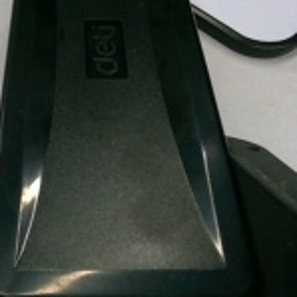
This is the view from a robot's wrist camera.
What is the Euclidean distance between pixel x=36, y=280 and the black whiteboard eraser at x=116, y=128? Answer in a sentence.
=> I get 34 millimeters.
What's the depth to pixel x=192, y=263? Answer in a sentence.
=> The depth is 77 millimeters.
How far from the camera would you say the black whiteboard eraser at x=116, y=128 is? Answer in a sentence.
=> That's 88 millimeters.
Looking at this photo, would you say pixel x=46, y=72 is nearer to the camera than pixel x=36, y=280? Yes or no?
=> no
